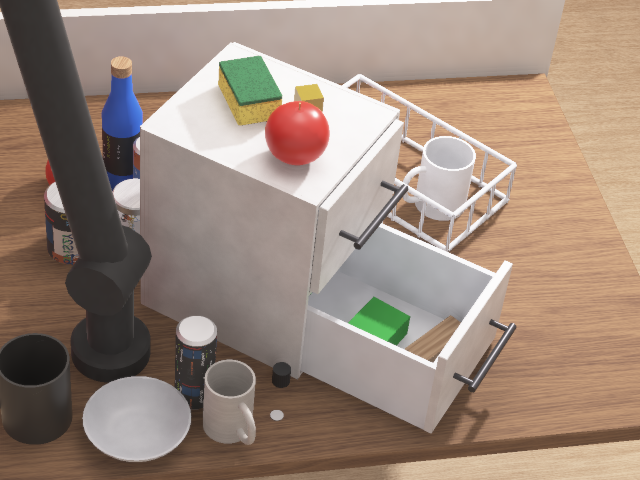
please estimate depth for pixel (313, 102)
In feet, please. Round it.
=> approx. 6 feet
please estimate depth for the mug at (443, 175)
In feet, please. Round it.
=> approx. 7 feet
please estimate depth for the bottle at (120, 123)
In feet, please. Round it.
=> approx. 7 feet
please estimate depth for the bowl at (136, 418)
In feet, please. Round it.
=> approx. 6 feet
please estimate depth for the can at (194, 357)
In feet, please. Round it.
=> approx. 6 feet
